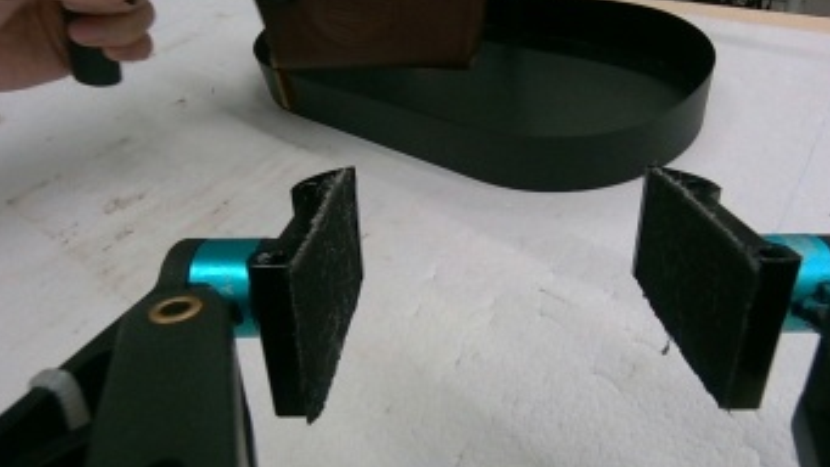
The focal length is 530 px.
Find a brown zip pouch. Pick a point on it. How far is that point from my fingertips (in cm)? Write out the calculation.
Where the fingertips would meet: at (498, 276), depth: about 11.2 cm
Brown zip pouch: at (383, 10), depth: about 23.7 cm
Forward = object depth - fingertip depth = 23.7 - 11.2 = 12.5 cm
Right of the fingertips: about -4.2 cm
Down from the fingertips: about -11.0 cm
Distance = sqrt(forward^2 + right^2 + down^2) = sqrt(12.5^2 + (-4.2)^2 + (-11.0)^2) = 17.2 cm
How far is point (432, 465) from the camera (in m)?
0.156
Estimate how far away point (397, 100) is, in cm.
32.5
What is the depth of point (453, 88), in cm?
32.5
